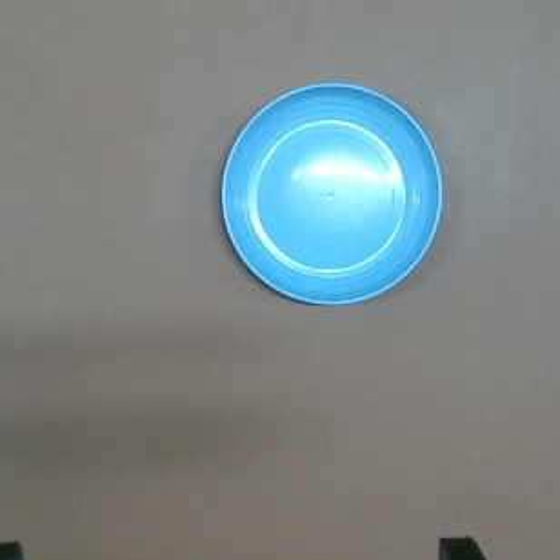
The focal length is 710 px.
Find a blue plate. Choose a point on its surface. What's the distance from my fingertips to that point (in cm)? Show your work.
Where the fingertips would meet: at (233, 549), depth ~ 16.4 cm
Blue plate: at (331, 173), depth ~ 64.7 cm
Ahead = object depth - fingertip depth = 64.7 - 16.4 = 48.3 cm
Right of the fingertips ~ 5.8 cm
Down from the fingertips ~ -17.0 cm
Total distance = sqrt(ahead**2 + right**2 + down**2) = sqrt(48.3**2 + 5.8**2 + (-17.0)**2) = 51.5 cm
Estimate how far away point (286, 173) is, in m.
0.65
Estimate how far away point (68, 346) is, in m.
0.67
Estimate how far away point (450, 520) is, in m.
0.69
